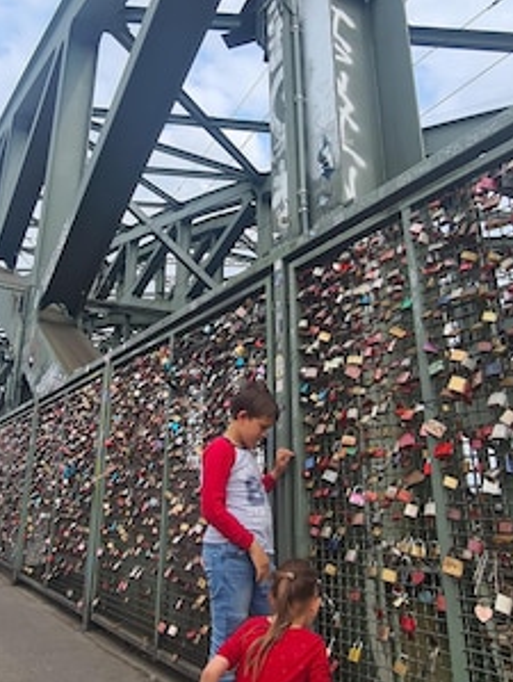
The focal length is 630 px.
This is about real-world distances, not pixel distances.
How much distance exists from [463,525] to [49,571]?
440cm

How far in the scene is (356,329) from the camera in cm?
262

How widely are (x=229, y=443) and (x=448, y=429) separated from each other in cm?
81

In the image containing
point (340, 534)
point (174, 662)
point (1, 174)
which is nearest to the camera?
point (340, 534)

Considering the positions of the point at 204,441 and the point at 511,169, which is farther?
the point at 204,441

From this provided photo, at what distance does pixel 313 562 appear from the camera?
2.64 m

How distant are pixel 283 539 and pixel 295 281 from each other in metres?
1.16

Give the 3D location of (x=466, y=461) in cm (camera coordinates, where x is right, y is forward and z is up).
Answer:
(66, 208, -38)

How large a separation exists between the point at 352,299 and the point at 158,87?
5.06 metres

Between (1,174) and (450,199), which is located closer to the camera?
(450,199)

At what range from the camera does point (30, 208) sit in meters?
12.9

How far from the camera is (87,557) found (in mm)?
4593

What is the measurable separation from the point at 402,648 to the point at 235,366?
1.58 metres

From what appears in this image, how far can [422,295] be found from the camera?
2.31 meters

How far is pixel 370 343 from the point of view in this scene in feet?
8.27

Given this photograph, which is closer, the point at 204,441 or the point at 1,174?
the point at 204,441

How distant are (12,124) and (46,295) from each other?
633 cm

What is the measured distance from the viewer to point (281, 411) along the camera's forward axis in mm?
2893

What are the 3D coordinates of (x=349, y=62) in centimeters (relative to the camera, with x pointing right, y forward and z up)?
(53, 354, 161)

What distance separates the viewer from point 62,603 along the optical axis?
5.06 metres

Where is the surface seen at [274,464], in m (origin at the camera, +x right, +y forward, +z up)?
(0.07, 2.79, -0.52)

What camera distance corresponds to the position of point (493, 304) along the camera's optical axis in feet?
6.69

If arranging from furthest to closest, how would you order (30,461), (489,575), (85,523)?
(30,461), (85,523), (489,575)
